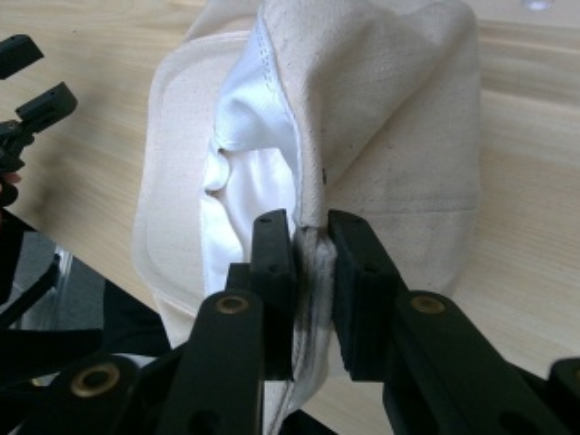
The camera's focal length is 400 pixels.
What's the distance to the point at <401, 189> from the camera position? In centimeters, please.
It's 17.1 cm away.

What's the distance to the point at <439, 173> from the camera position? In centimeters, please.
It's 17.3 cm away.

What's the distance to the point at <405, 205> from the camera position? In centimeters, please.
It's 17.3 cm away.

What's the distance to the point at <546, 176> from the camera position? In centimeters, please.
It's 19.4 cm away.

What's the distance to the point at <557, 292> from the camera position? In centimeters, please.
It's 19.3 cm away.

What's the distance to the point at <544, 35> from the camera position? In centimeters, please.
It's 19.2 cm away.

